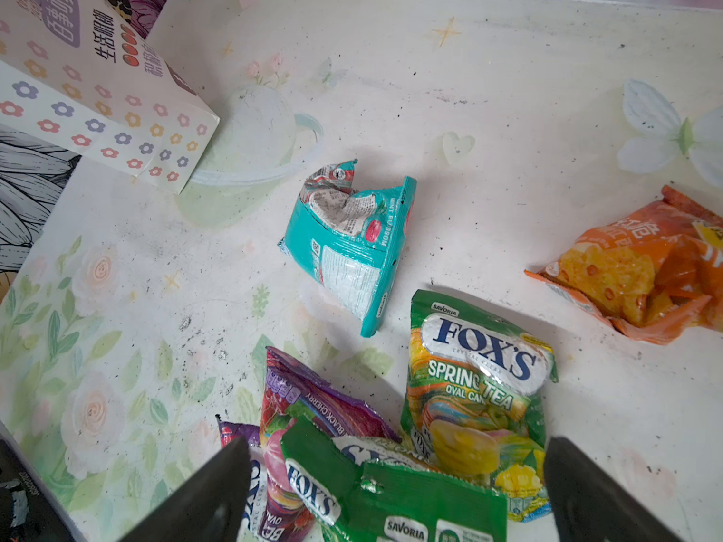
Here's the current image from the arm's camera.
**Question:** Considering only the orange packet at (716, 283) and the teal packet at (342, 240), is the orange packet at (716, 283) in the background or the foreground?
**Answer:** The foreground

**Question:** Is pulling the green packet at (373, 501) to the left in the photo a way to move it away from the orange packet at (716, 283)?
**Answer:** Yes

**Question:** If an ultrasonic sensor beside the lens pinged both, which echo would return last: the teal packet at (342, 240) or the green packet at (373, 501)?
**Answer:** The teal packet

**Question:** After mirroring the image left-to-right, which would appear higher, the green packet at (373, 501) or the teal packet at (342, 240)?
**Answer:** The teal packet

**Question:** In 'from the camera, the green packet at (373, 501) is on the ___ of the orange packet at (716, 283)', which option is incorrect, right or left?
**Answer:** Right

**Question:** A caption banner slides in from one edge of the photo. From which edge, bottom or top, must it come to cover the green packet at (373, 501) before the teal packet at (342, 240)?
**Answer:** Bottom

